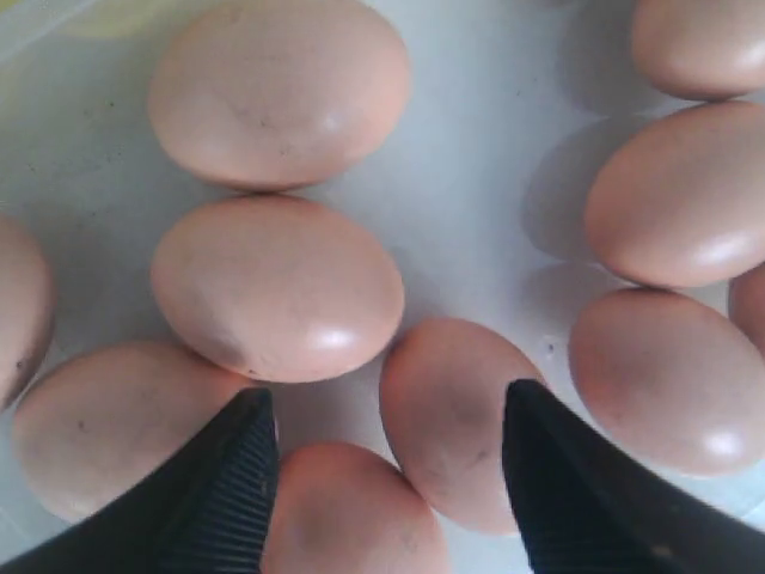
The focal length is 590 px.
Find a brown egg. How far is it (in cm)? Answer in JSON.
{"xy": [275, 95], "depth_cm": 11.8}
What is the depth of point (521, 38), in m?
0.17
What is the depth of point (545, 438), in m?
0.09
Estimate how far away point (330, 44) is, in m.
0.12
